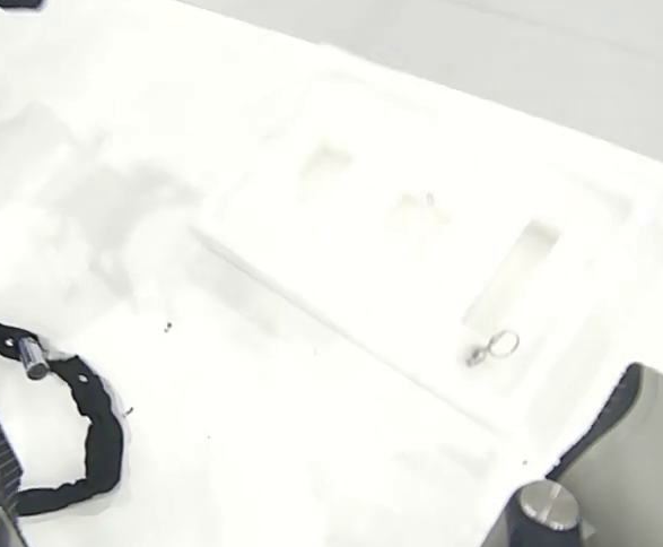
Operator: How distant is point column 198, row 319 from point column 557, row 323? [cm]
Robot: ~28.6 centimetres.
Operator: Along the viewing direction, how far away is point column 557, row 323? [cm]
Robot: ~38.4 centimetres.
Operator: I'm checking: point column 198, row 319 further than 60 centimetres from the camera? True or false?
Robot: False.
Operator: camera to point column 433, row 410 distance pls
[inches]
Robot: ~16.0 inches.
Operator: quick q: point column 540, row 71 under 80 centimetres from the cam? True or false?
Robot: False.
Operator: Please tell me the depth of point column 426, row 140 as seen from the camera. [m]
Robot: ~0.461 metres.
